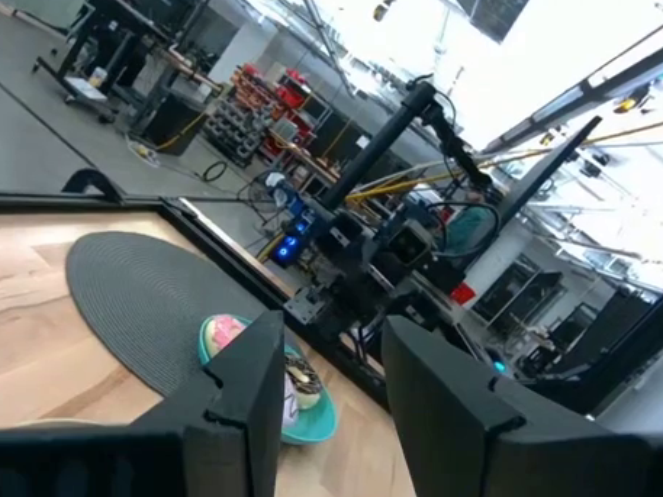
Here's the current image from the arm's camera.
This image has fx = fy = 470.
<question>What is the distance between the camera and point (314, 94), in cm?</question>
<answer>476.4 cm.</answer>
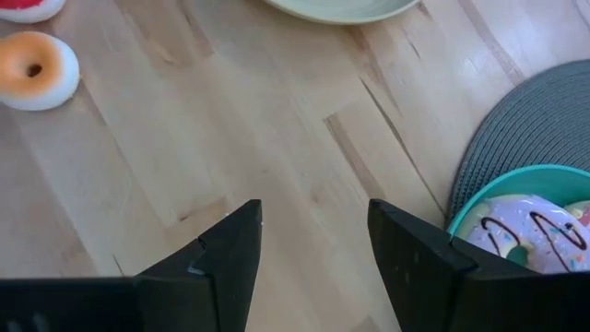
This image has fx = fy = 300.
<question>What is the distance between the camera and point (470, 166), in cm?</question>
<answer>23.5 cm.</answer>
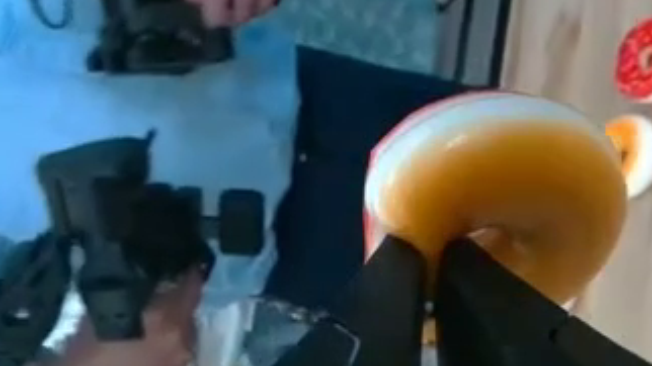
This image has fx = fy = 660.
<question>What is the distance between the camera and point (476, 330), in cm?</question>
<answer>7.8 cm.</answer>
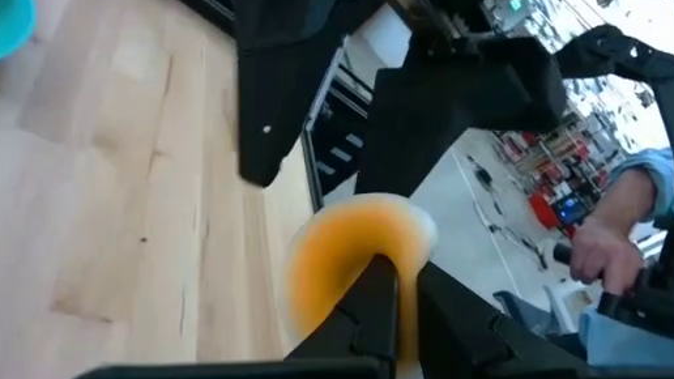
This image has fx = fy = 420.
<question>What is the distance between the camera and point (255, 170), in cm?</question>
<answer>12.2 cm.</answer>
